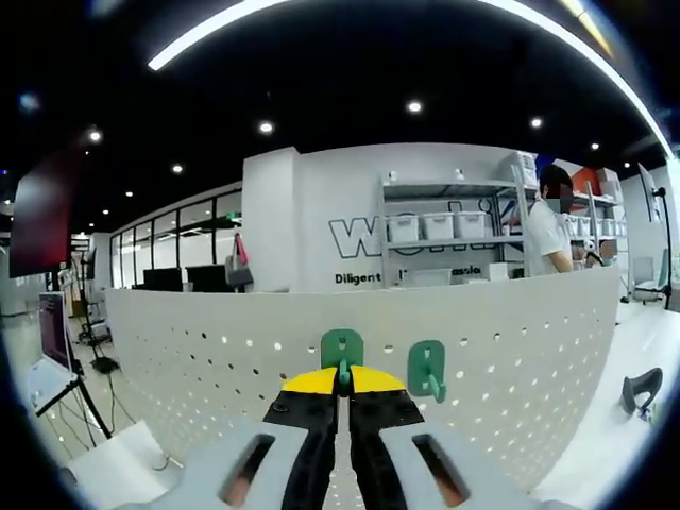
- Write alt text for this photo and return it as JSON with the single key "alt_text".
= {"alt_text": "Wide-angle view of a gripper at a white perforated board in a bright office with a black ceiling"}
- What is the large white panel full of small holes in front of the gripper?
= A pegboard
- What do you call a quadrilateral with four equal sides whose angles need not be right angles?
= A rhombus
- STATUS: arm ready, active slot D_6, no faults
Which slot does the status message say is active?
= The active slot is D_6.
- Please report the distance between the lens and the already mounted hook seen at (427, 369). Answer in metres. Just the number.
= 0.13
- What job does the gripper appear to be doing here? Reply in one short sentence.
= It seems to be putting a hook on a pegboard or taking one off.
